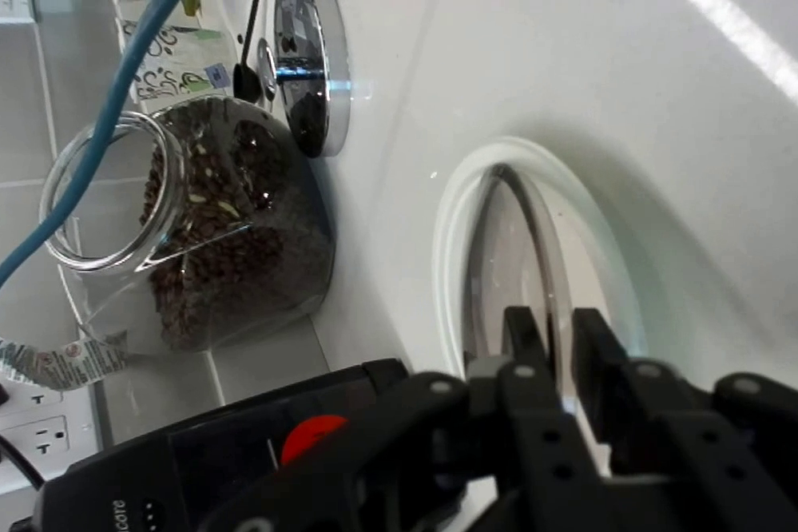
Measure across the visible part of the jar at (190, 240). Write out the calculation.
Physical size ≈ 19.9 cm
Endpoints: (152, 114), (222, 343)
Size in pixels = √((222 − 152)² + (343 − 114)²) = 239 px
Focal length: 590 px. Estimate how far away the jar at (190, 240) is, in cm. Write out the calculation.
Distance from the camera = focal length × physical size / size in pixels = 590 × 19.9 / 239 = 49.1 cm
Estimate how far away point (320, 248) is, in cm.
48.4
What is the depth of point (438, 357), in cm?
35.2
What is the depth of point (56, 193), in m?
0.442
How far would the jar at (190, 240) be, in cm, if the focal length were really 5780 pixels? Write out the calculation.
Distance from the camera = focal length × physical size / size in pixels = 5780 × 19.9 / 239 = 481.3 cm
